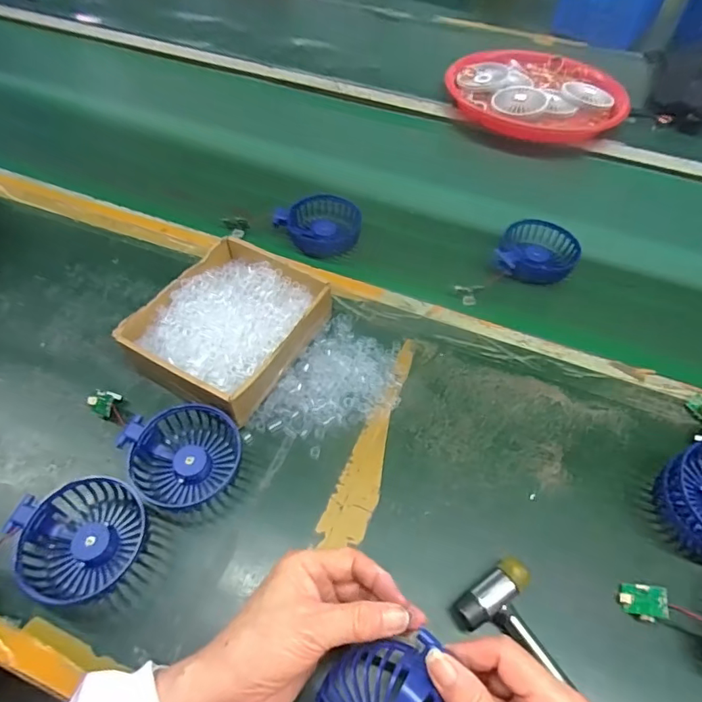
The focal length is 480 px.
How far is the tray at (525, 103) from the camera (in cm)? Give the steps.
Edge pixels: (443, 80), (628, 114)
Physical size ~ 31.1 cm
Size in the image = sqrt((628 - 443)**2 + (114 - 80)**2) = 188 px
Distance from the camera = focal length * physical size / size in the image = 480 * 31.1 / 188 = 79.4 cm
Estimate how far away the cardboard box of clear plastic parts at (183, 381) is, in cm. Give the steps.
Edge pixels: (275, 256), (168, 390)
Physical size ~ 17.3 cm
Size in the image = sqrt((275 - 168)**2 + (390 - 256)**2) = 171 px
Distance from the camera = focal length * physical size / size in the image = 480 * 17.3 / 171 = 48.6 cm
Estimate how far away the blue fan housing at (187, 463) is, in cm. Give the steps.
Edge pixels: (117, 445), (242, 445)
Physical size ~ 11.0 cm
Size in the image = 242 - 117 = 125 px
Distance from the camera = focal length * physical size / size in the image = 480 * 11.0 / 125 = 42.2 cm
